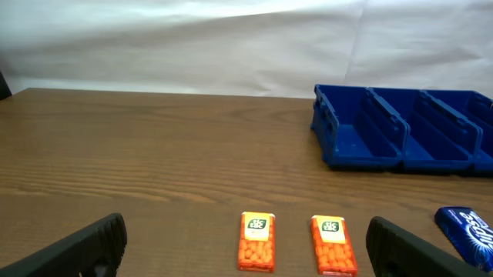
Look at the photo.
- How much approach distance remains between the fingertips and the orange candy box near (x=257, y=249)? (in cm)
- Roughly 10.7 centimetres
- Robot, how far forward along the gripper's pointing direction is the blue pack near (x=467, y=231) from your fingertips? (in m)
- Roughly 0.134 metres
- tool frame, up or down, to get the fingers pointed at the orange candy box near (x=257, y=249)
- Down
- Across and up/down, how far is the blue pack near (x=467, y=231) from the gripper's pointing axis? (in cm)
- 23.1 centimetres right, 13.0 centimetres down
